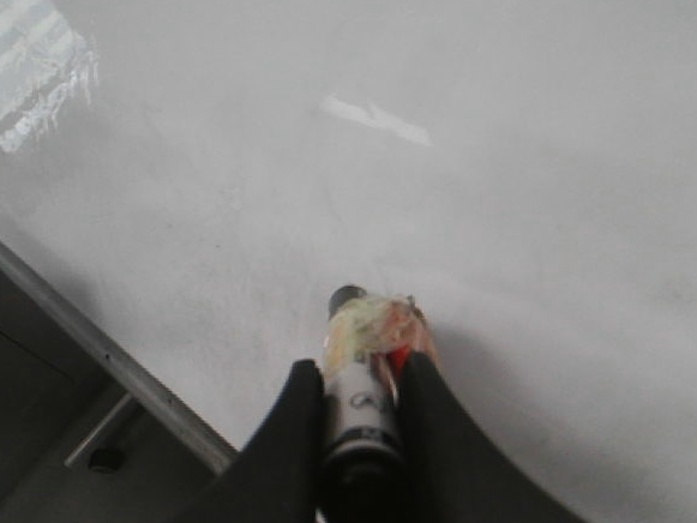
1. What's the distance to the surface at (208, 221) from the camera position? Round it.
0.30 metres.
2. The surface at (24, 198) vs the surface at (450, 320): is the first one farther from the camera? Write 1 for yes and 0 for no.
1
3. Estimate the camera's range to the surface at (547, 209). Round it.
0.20 metres.
